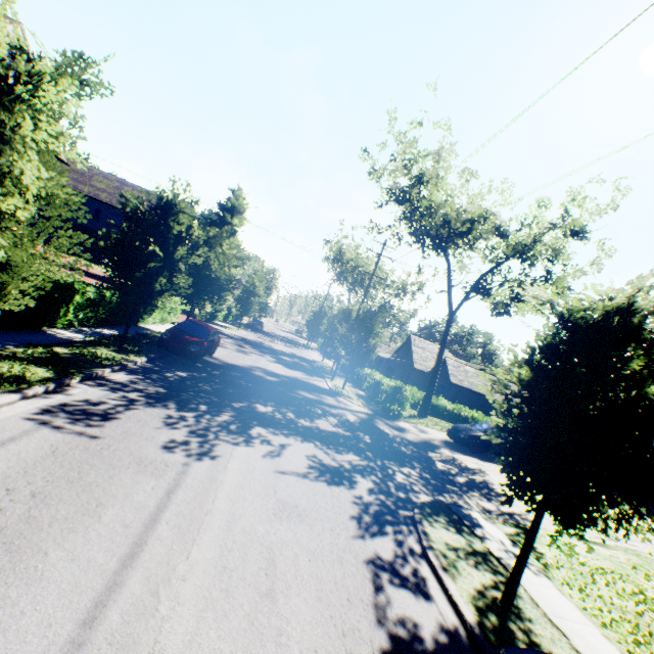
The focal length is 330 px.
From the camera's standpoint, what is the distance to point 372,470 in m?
10.2

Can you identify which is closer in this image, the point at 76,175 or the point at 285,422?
the point at 285,422

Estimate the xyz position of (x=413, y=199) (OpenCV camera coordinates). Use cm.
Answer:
(750, -1105, 2841)

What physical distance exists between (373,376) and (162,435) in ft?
64.1

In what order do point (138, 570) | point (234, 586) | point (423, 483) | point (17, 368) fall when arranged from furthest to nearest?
point (423, 483) → point (17, 368) → point (234, 586) → point (138, 570)

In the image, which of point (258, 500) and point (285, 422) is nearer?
point (258, 500)

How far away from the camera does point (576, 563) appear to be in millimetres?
8961

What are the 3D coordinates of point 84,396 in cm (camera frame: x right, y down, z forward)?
(-581, 168, 783)

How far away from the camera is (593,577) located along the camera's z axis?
27.1ft

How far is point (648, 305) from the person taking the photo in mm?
5547

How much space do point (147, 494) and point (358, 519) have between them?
422 centimetres

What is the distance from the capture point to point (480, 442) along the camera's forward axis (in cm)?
1730

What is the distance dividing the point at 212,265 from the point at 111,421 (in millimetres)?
13251

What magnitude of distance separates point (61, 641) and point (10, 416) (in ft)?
15.4

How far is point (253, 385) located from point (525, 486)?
37.7 feet

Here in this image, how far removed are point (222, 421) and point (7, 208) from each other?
6660mm

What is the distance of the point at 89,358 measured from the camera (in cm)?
1020

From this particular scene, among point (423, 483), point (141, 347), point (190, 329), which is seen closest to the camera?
point (423, 483)

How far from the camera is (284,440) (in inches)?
388

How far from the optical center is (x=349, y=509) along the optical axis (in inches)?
288

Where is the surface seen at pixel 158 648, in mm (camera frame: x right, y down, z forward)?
(-1662, 3177, 3232)

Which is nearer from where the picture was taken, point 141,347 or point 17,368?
point 17,368

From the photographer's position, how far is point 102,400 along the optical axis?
802cm
